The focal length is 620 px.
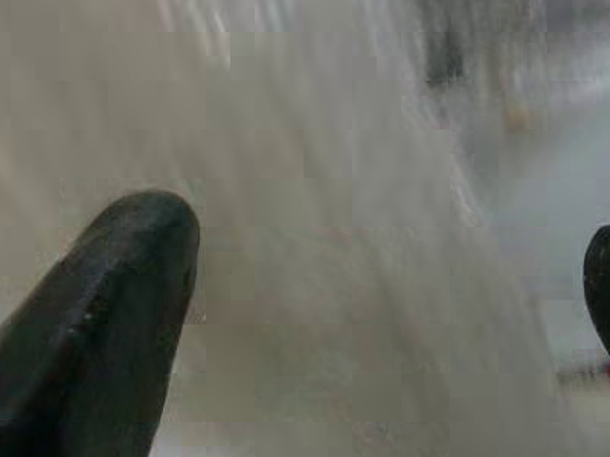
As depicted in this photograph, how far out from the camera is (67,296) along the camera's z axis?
70 mm

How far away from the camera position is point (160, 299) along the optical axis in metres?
0.086

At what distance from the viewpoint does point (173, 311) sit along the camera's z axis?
3.65 inches

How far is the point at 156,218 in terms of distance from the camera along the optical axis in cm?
9.2

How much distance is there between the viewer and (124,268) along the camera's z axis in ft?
0.247

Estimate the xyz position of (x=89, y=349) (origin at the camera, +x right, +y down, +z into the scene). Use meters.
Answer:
(-0.022, 0.012, 0.065)

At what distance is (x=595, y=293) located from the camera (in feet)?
0.323

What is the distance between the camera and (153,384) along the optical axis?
86 mm

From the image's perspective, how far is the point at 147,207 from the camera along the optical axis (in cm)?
9.5

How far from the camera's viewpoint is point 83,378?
0.064 metres
